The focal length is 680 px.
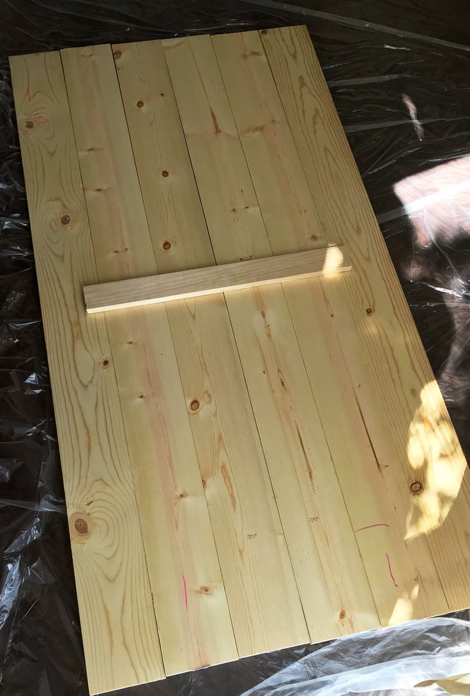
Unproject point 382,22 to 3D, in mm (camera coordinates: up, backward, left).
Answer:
(1592, -3318, -721)

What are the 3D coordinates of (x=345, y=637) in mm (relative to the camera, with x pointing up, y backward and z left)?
(-909, -2133, -347)

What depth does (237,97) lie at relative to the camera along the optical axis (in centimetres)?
285

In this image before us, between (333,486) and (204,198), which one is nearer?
(333,486)

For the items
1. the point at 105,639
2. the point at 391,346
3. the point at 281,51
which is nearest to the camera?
the point at 105,639

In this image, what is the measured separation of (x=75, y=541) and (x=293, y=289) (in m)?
1.14

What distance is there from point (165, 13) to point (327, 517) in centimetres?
242

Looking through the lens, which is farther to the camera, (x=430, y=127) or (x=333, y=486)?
(x=430, y=127)

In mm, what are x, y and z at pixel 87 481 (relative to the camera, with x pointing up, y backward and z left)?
(-417, -2127, 460)

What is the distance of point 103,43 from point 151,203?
97 centimetres

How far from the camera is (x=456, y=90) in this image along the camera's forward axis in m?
3.15

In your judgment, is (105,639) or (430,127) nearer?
(105,639)

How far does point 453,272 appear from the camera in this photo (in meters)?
2.70

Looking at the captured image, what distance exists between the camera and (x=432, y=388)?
7.75 ft

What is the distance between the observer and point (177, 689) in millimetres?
2047

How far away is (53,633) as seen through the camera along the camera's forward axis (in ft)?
6.74

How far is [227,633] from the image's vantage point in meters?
1.98

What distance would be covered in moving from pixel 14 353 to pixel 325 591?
1.32 meters

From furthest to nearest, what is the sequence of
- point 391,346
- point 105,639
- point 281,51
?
1. point 281,51
2. point 391,346
3. point 105,639

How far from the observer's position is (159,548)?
80.7 inches

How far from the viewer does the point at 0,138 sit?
9.09 feet

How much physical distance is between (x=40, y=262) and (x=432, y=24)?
2282mm

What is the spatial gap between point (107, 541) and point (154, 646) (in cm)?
33
